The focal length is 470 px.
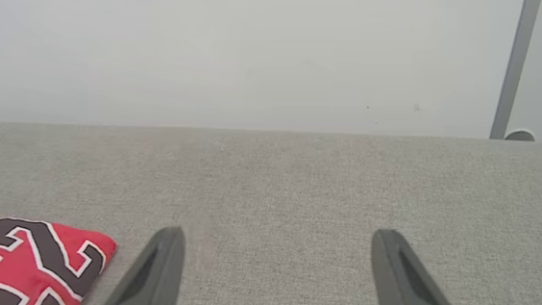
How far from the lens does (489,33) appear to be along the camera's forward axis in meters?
0.580

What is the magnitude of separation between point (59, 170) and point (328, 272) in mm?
257

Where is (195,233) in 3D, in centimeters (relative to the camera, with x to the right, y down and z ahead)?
(-5.3, 5.7, 33.5)

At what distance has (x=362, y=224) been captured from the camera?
340 millimetres

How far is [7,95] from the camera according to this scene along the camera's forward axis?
2.317 ft

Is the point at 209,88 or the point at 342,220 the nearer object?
the point at 342,220

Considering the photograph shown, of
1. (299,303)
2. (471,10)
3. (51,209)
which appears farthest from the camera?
(471,10)

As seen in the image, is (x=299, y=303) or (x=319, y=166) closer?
(x=299, y=303)

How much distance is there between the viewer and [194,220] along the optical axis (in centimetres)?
34.7

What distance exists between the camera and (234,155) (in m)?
0.432

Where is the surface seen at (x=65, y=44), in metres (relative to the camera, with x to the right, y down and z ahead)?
(-0.281, -0.147, 0.653)

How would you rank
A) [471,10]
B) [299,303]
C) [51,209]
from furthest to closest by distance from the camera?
1. [471,10]
2. [51,209]
3. [299,303]

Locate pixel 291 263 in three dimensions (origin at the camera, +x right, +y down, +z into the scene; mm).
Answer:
(13, 72, 309)

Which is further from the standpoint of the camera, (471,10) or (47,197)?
(471,10)

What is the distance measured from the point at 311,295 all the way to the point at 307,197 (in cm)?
9.7

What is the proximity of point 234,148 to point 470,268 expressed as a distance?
0.227 metres

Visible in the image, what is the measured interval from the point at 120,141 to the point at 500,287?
34.5 cm

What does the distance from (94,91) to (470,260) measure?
56.0 cm

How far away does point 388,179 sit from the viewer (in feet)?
1.286

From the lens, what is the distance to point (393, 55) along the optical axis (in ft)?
1.998

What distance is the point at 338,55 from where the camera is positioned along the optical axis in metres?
0.618

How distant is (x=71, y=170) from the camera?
0.415 m

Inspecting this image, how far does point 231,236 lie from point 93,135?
22.6 cm
